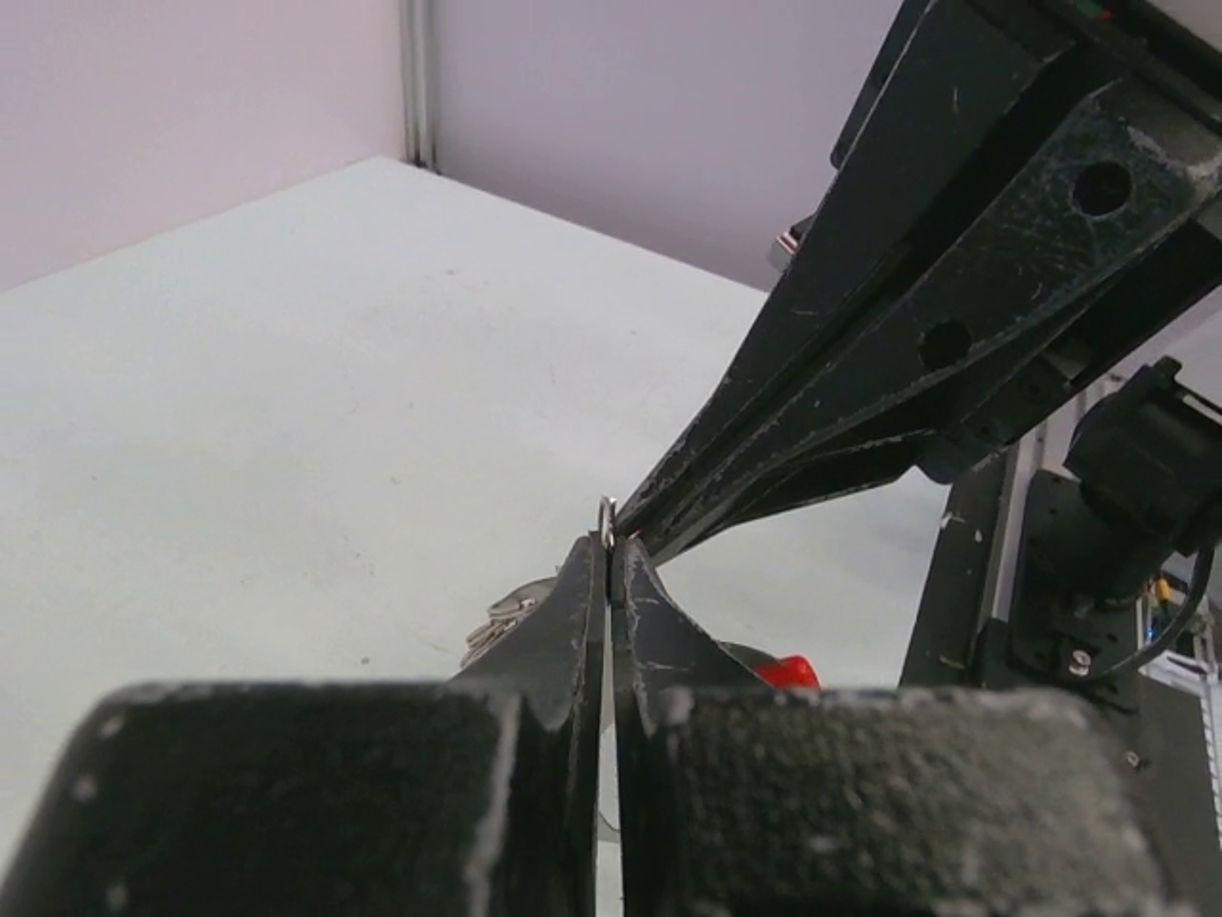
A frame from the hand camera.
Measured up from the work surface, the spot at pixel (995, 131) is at 12.2 inches.
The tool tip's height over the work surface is 9.0 inches.
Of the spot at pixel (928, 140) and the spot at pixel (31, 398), the spot at pixel (928, 140) is higher.
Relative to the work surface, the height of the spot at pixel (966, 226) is 11.6 inches.
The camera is 13.5 inches above the work surface.
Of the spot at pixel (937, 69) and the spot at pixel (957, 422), the spot at pixel (937, 69) is higher.
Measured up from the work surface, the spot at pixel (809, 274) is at 11.0 inches.
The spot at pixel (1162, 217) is 12.1 inches above the work surface.
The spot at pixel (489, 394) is 0.0 inches above the work surface.
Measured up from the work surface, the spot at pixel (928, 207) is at 11.7 inches.
